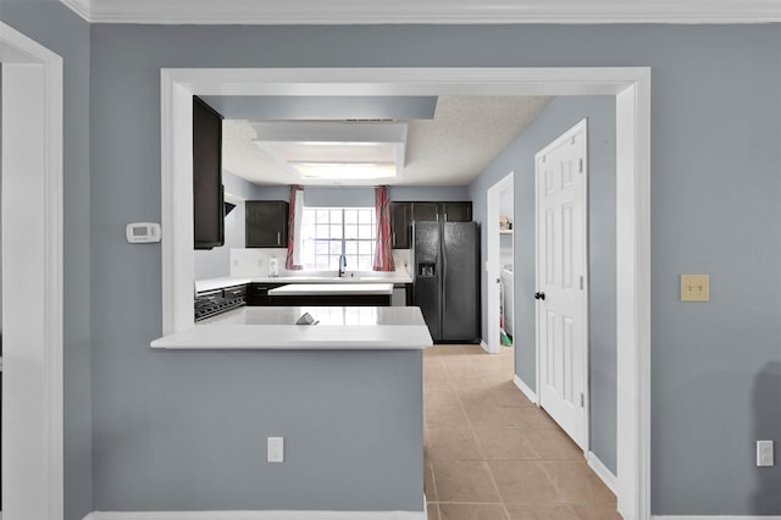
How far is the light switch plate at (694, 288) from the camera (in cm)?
202.1
